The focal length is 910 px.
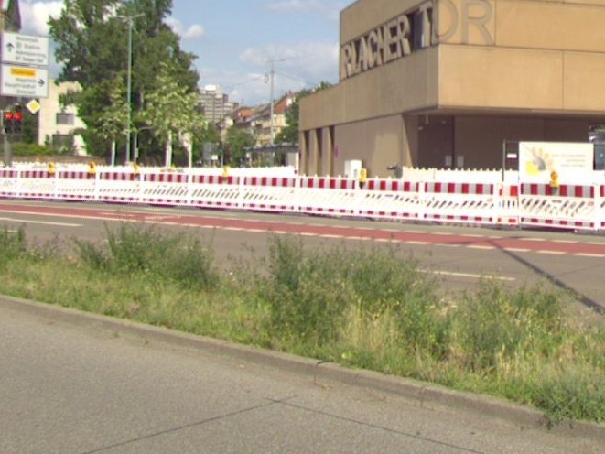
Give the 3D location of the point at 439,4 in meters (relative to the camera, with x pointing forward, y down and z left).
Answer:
(25.84, -6.28, -4.02)

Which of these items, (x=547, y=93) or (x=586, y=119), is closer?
(x=547, y=93)

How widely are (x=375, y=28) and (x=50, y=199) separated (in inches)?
498

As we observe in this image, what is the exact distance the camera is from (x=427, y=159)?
2986cm

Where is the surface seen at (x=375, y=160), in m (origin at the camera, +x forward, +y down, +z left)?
(32.75, -2.33, -2.69)

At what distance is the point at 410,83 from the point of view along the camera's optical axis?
2853 cm

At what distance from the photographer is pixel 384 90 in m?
31.5

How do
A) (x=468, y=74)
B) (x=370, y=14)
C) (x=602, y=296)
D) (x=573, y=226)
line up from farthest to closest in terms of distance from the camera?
(x=370, y=14)
(x=468, y=74)
(x=573, y=226)
(x=602, y=296)

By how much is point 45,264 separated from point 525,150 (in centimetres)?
1811

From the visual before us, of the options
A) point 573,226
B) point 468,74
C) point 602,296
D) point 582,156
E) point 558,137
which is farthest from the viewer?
point 558,137

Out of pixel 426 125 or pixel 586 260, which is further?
pixel 426 125

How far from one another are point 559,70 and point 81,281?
64.0 ft

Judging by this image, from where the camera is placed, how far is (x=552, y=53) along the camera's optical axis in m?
26.6

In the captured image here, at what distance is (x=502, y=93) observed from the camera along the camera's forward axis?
26.4 meters

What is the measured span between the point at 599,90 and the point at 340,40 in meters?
13.9

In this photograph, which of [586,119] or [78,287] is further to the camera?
[586,119]

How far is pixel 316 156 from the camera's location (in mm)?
43675

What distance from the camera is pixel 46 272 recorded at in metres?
11.9

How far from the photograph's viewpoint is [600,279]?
11499mm

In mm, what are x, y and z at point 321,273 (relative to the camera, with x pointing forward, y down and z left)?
(9324, 441, -219)

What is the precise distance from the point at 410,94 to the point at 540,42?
175 inches

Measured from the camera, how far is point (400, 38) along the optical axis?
97.4ft

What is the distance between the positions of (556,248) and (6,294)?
31.5ft
